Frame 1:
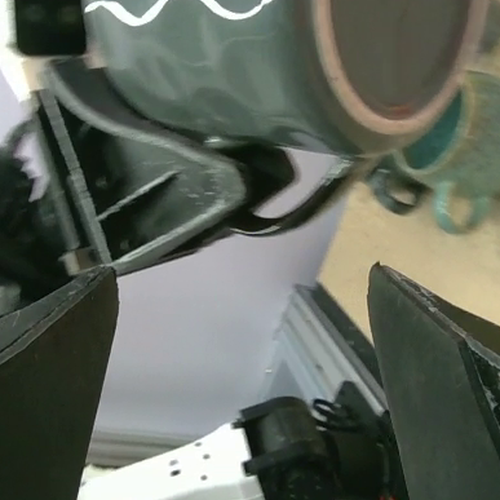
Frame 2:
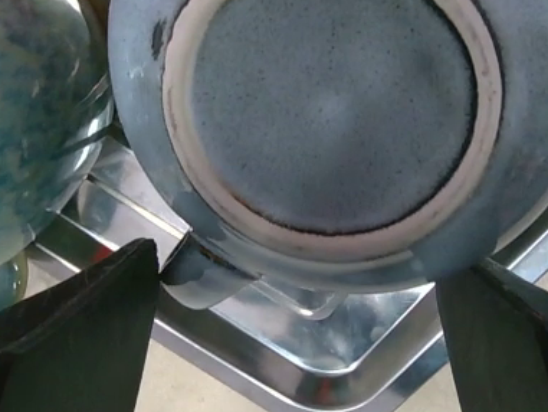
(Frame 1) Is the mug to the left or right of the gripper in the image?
Right.

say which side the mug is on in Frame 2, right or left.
Right.

